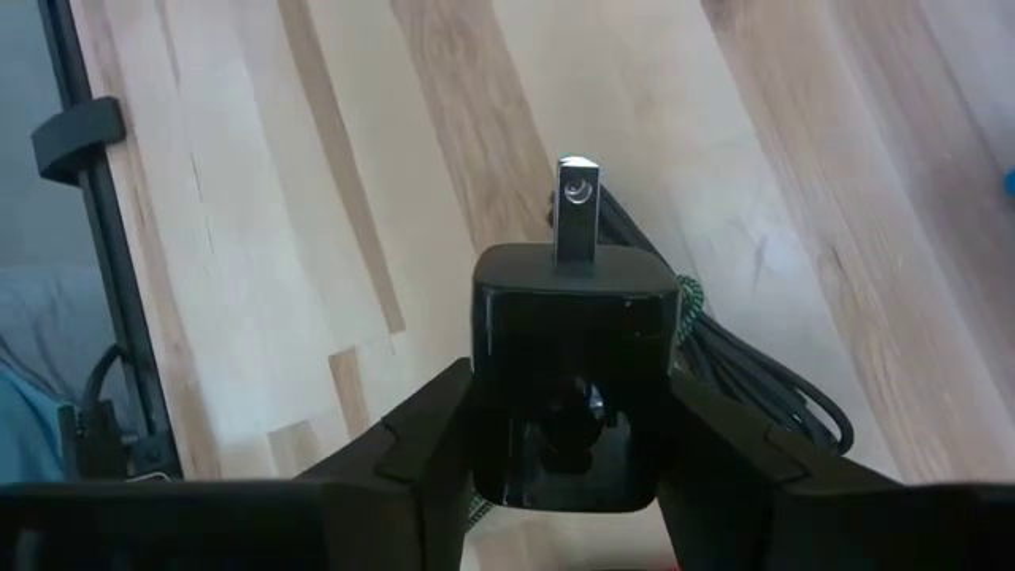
the metal prong camera distance	81mm
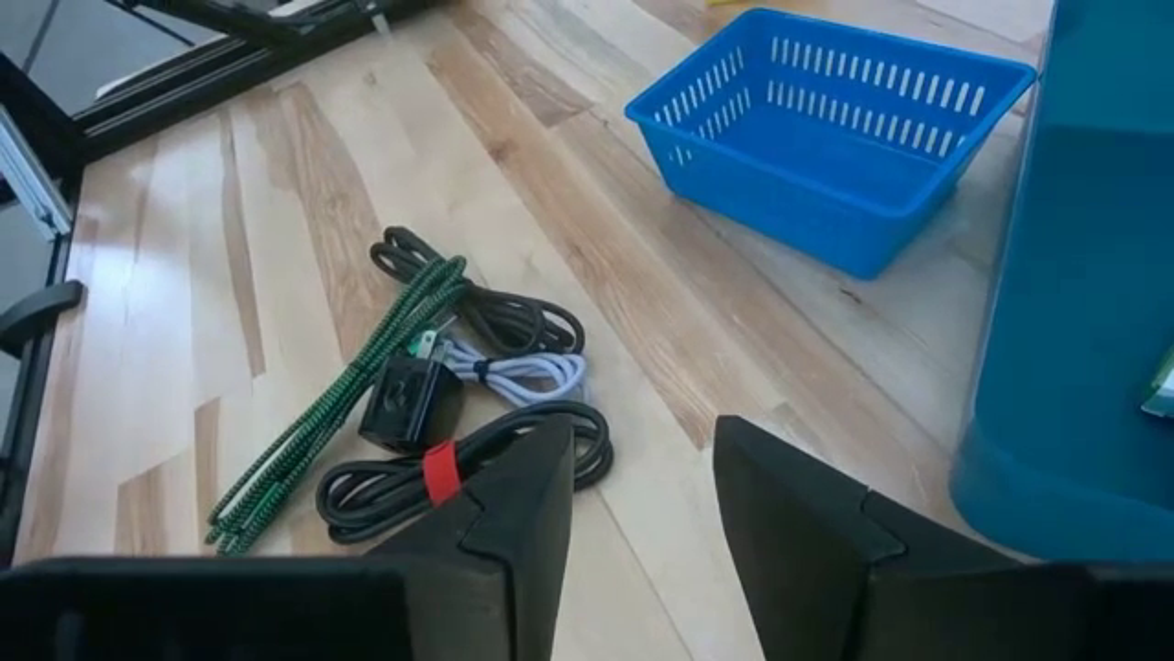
the black plug block camera distance	262mm
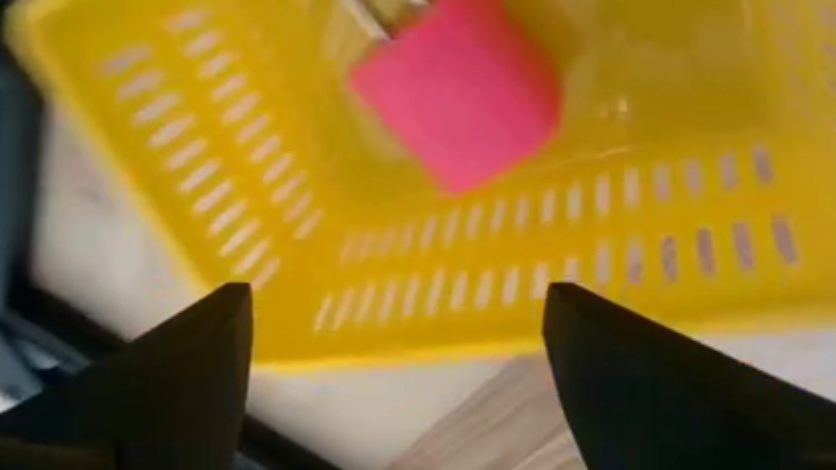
the pink charger block camera distance	155mm
